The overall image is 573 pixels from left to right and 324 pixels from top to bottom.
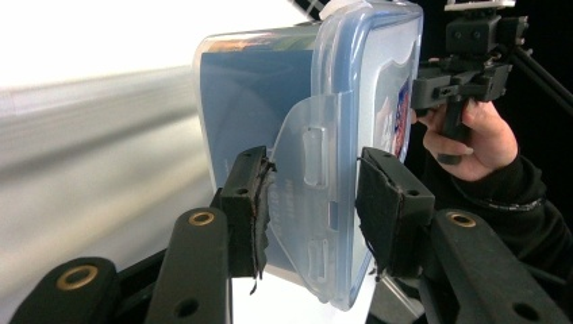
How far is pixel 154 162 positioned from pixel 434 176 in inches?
13.71

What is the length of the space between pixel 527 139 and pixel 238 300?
1.14m

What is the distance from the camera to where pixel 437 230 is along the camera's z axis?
0.07 m

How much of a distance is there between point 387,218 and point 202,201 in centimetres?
29.1

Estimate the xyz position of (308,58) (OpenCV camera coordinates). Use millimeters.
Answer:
(8, -37, 104)

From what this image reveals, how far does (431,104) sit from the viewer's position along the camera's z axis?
0.793ft

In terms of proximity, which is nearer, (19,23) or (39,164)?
(39,164)

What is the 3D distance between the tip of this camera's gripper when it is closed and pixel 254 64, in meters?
0.06

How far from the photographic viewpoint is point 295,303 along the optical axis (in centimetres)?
33.3

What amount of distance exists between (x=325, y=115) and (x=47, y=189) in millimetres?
270

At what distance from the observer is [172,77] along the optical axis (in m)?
0.44

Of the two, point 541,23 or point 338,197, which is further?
point 541,23

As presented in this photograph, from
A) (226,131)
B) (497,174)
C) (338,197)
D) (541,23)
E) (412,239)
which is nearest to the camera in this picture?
(412,239)

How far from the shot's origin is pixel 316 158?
0.357 feet

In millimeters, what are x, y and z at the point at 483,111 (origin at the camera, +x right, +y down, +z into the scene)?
(186, -48, 276)

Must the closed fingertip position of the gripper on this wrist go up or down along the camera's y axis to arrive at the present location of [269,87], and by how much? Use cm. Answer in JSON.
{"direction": "up", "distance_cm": 3.9}

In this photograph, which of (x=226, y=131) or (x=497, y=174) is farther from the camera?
(x=497, y=174)

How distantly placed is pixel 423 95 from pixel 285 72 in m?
0.16

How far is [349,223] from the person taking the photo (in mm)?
114

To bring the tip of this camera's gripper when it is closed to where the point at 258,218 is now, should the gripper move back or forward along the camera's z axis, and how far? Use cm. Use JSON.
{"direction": "back", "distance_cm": 3.0}

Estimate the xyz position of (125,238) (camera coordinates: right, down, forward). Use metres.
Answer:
(-0.148, 0.070, 0.267)

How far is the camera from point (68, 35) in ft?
1.23

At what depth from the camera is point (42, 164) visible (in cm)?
26.2

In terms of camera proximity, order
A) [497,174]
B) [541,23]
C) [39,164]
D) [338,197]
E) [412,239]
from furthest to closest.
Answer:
[541,23]
[497,174]
[39,164]
[338,197]
[412,239]

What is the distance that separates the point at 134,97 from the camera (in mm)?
372

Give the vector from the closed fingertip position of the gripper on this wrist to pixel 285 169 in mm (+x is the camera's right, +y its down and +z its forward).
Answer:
(-10, -4, 10)

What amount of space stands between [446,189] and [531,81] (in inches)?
33.88
